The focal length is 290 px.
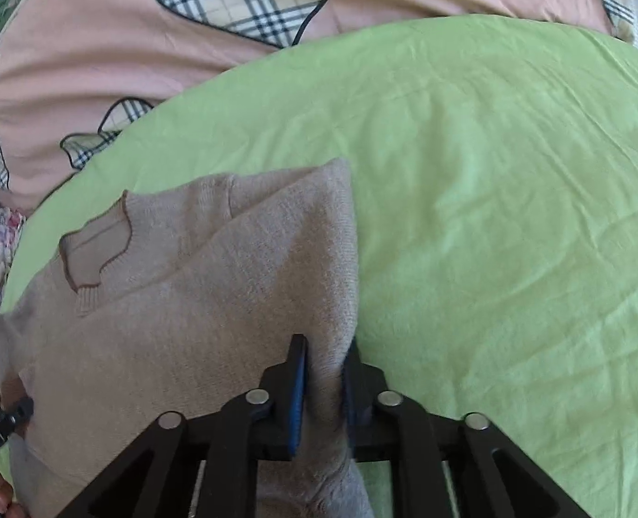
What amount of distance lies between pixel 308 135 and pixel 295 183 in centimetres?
6.4

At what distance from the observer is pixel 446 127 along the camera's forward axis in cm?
16.6

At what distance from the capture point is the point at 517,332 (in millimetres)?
98

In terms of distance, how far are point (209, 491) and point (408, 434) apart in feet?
0.160

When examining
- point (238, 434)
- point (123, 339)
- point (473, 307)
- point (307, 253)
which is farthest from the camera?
point (123, 339)

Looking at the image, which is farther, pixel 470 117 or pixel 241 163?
pixel 241 163

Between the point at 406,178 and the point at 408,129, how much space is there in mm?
45

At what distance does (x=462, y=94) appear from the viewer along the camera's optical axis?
17.7 cm

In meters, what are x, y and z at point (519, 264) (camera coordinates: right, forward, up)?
(0.094, 0.112, -0.001)

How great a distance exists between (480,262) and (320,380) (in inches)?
3.53

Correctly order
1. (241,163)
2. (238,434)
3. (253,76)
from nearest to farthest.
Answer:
(238,434), (241,163), (253,76)

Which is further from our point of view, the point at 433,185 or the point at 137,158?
the point at 137,158

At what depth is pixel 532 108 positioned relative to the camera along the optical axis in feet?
0.508

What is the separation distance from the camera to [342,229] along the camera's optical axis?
0.138 meters

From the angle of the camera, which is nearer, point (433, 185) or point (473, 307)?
point (473, 307)

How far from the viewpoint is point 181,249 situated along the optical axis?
186 millimetres

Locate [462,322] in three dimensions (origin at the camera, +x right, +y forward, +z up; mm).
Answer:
(62, 110, -27)

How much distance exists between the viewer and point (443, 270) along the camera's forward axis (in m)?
0.126

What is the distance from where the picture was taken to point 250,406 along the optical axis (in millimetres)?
71

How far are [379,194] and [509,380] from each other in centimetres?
11.9

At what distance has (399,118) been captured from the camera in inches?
7.17

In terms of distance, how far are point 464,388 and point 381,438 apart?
52mm

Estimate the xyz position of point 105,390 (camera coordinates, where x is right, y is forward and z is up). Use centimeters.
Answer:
(-14.9, 14.3, -8.8)
